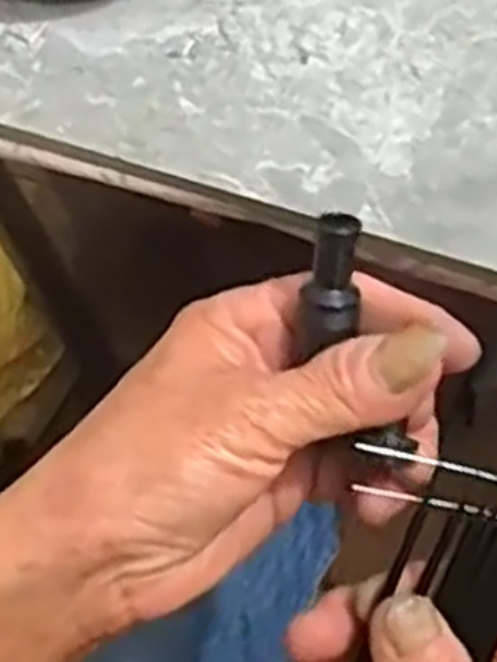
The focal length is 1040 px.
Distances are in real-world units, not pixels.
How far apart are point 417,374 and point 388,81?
175 mm

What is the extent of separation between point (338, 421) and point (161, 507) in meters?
0.053

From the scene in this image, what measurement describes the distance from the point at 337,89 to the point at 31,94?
123 mm

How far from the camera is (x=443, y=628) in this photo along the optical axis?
11.54 inches

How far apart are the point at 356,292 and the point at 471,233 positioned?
105 mm

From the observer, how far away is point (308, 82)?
41.1cm

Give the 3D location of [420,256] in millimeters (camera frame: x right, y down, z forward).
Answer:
(65, -28, 388)

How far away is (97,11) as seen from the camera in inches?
16.93

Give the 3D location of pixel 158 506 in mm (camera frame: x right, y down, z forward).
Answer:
(-23, 45, 274)

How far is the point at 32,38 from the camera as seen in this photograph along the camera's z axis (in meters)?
0.426

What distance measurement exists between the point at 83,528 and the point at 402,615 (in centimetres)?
9.1

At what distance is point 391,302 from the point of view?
0.300 m

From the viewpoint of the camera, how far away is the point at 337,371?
284mm

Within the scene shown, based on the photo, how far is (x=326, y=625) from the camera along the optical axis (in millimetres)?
307

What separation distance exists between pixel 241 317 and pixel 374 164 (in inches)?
4.70

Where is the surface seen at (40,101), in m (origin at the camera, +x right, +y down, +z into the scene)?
(-0.083, -0.093, 0.416)

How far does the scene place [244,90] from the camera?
1.347ft

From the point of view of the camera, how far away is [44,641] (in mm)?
287
